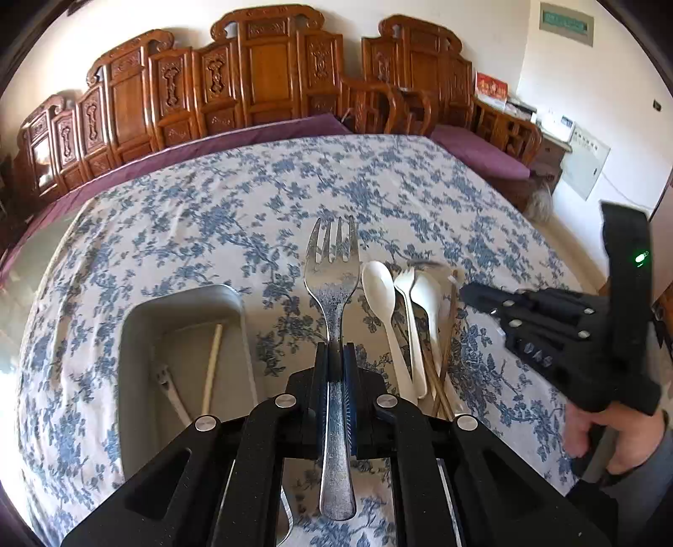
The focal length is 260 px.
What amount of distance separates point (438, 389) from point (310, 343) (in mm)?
126

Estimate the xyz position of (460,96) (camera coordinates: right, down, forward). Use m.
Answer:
(0.729, -1.115, 1.081)

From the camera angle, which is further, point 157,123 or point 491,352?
point 157,123

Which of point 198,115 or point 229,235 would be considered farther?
point 198,115

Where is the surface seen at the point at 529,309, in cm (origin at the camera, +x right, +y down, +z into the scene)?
(14.4, 1.7, 15.3)

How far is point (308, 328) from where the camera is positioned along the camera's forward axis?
0.808ft

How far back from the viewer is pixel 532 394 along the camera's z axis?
0.656 ft

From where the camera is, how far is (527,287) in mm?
293

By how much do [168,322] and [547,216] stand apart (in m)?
1.994

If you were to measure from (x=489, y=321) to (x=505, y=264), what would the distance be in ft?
0.388

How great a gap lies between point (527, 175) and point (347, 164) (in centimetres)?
96.4

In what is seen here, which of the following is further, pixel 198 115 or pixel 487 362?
pixel 198 115

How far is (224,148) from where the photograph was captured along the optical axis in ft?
2.675

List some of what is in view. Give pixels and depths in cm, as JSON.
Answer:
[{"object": "metal fork", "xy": [332, 269], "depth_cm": 14.8}, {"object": "blue floral cloth", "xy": [253, 202], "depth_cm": 37.7}, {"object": "pale chopstick", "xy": [211, 362], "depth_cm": 21.2}, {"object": "grey tray", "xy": [135, 320], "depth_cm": 18.5}]

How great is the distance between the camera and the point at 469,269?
306 mm

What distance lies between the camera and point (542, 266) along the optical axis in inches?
12.73

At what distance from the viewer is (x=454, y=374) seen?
220 mm

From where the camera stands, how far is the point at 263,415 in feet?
0.235
